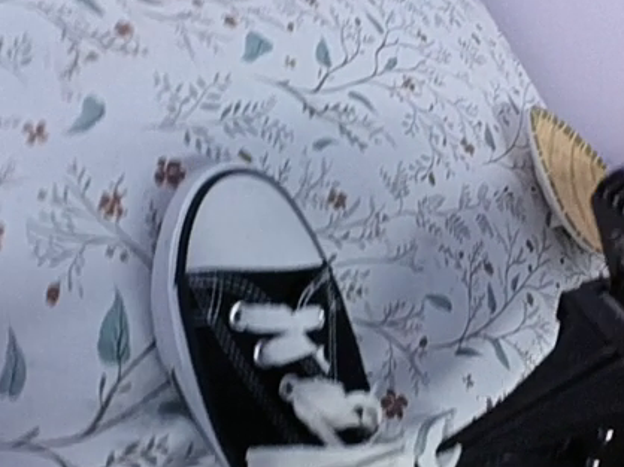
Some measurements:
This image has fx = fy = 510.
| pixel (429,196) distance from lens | 36 cm |
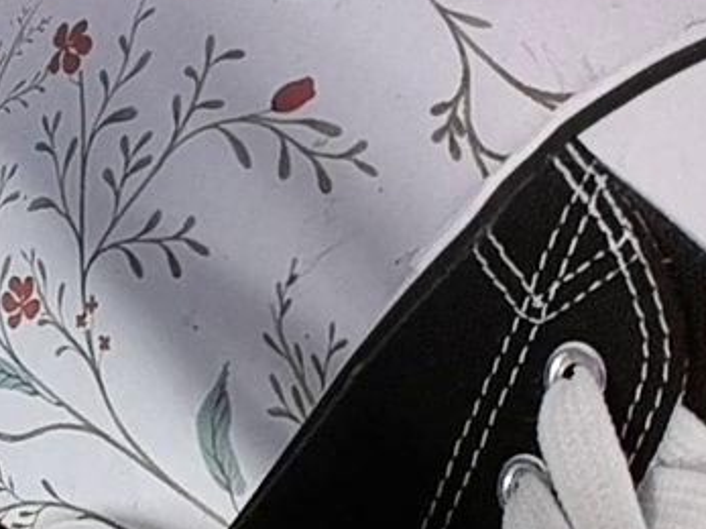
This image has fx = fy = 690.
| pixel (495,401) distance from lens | 10 cm |
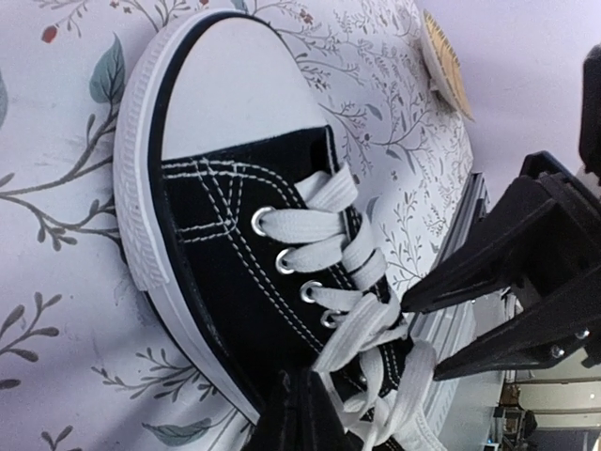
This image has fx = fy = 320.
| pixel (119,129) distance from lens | 8 cm |
